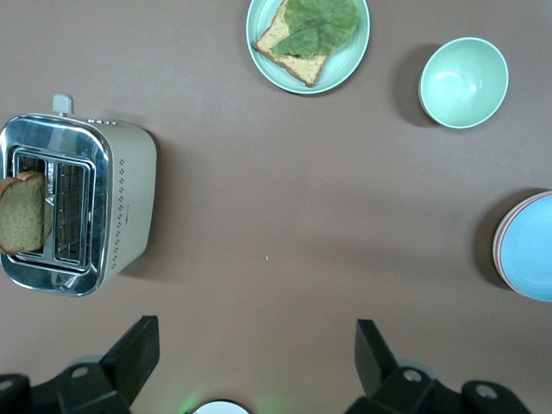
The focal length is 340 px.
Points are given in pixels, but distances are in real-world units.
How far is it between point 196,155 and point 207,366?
43.0 cm

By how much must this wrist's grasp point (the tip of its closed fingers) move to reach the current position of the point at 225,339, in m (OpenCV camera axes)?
(-0.097, 0.198, 0.511)

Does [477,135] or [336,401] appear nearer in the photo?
[477,135]

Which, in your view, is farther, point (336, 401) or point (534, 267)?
point (336, 401)

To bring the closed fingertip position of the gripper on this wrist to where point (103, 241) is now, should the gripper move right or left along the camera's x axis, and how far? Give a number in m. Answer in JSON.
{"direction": "left", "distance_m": 0.231}

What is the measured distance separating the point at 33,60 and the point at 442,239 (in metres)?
0.798

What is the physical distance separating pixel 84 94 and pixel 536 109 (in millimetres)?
787

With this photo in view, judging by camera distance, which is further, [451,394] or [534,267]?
[534,267]

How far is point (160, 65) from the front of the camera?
1.882 ft

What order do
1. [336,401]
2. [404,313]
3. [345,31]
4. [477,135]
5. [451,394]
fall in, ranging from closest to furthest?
[451,394]
[345,31]
[477,135]
[404,313]
[336,401]

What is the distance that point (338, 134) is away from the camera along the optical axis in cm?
58.9

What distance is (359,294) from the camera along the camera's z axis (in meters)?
0.647

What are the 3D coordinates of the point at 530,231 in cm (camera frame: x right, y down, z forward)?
(44.8, 3.7, 58.8)

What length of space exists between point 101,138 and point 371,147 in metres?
0.426

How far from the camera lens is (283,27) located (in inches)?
21.13

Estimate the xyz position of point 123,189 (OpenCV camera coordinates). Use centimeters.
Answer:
(-22.2, -3.1, 47.8)

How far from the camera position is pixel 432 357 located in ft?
2.191

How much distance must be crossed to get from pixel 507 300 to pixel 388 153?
372 mm

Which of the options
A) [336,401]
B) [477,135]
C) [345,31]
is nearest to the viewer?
[345,31]

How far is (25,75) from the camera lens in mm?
583

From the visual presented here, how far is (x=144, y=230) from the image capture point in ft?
1.939

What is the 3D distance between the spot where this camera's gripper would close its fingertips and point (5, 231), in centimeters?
41.7

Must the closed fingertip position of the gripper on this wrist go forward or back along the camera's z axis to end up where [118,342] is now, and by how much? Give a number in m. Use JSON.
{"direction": "back", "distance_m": 0.039}

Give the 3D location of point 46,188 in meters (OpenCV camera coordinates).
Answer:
(-0.310, -0.030, 0.441)

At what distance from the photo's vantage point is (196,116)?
0.589 meters

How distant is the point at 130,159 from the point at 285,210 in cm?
27.4

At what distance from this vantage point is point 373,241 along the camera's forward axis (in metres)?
0.625
